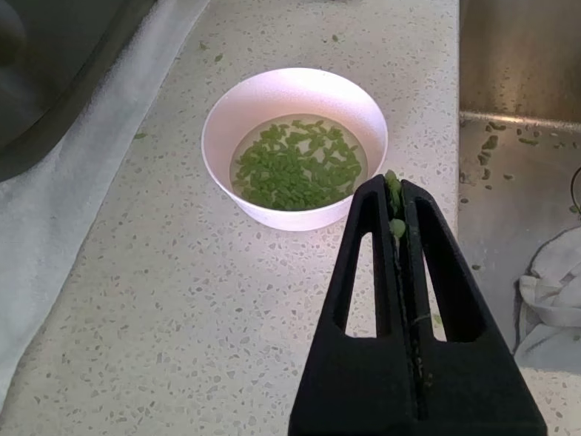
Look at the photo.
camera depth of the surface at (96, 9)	31cm
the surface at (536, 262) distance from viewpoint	41cm
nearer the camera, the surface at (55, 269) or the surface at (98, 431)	the surface at (98, 431)
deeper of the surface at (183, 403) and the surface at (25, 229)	the surface at (25, 229)
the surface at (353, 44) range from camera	41cm
